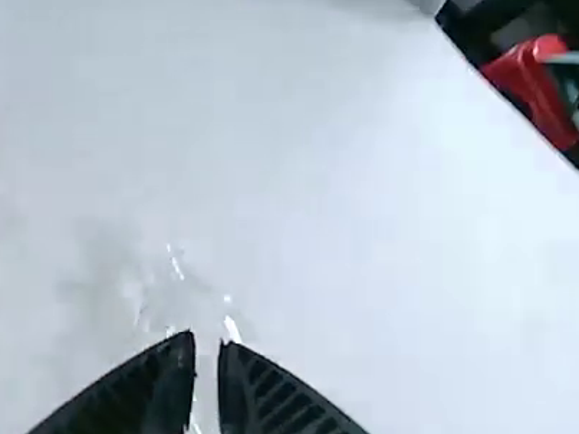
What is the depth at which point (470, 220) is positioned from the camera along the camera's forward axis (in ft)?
1.391

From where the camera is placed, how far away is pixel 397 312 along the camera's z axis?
33.9 centimetres

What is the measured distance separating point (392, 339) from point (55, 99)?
0.639 feet

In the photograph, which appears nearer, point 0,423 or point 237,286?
point 0,423

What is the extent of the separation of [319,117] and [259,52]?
0.047 m

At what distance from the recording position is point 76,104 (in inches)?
10.12

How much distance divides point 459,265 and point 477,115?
0.487 feet

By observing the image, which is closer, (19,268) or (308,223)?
(19,268)

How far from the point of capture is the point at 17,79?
24.5 cm

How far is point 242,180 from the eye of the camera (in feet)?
0.980

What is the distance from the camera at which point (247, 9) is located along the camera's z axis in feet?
1.179

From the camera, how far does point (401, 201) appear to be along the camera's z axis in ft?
1.244

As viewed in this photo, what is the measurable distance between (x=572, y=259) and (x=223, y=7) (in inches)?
12.74

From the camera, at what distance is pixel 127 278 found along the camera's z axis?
0.241m

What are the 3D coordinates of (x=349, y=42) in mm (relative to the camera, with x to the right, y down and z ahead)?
(37, -108, 417)

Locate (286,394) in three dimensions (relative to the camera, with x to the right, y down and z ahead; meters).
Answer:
(0.000, 0.033, 0.118)

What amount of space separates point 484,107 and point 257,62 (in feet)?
0.763

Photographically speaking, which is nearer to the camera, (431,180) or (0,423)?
(0,423)

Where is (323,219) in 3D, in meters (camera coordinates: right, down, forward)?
(0.017, 0.001, 0.328)

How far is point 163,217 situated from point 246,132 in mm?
74

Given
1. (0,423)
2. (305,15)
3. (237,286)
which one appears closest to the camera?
(0,423)

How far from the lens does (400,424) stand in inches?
12.05

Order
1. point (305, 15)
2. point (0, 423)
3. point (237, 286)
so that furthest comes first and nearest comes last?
point (305, 15) > point (237, 286) > point (0, 423)
